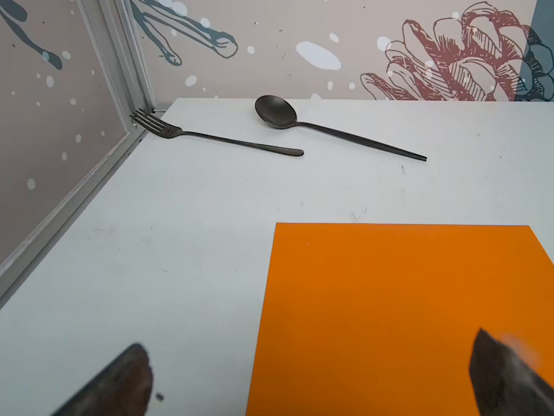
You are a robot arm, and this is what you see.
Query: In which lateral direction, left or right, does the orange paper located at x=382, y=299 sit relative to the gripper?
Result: Right, no doubt.
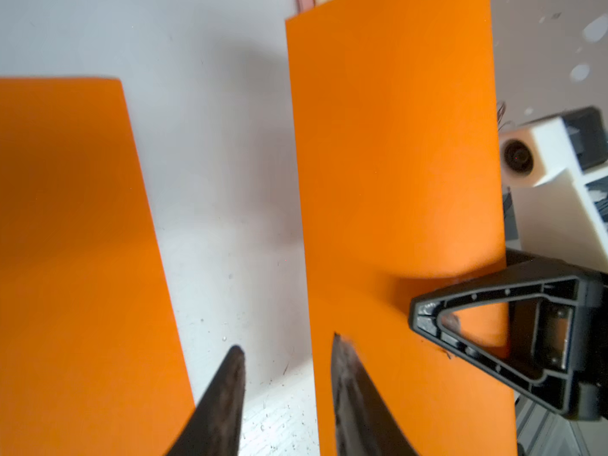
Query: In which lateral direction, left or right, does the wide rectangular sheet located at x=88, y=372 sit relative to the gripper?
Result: Left, no doubt.
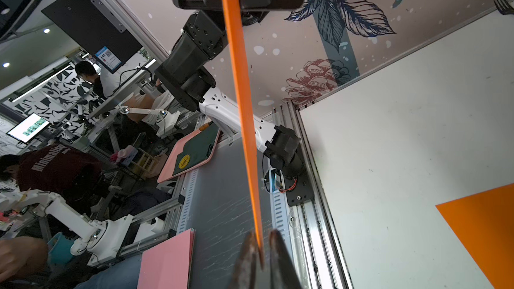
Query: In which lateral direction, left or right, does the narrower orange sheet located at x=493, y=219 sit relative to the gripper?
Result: Right, no doubt.
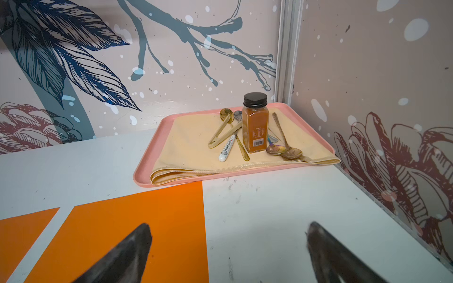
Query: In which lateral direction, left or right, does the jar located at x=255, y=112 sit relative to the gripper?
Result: Right, no doubt.
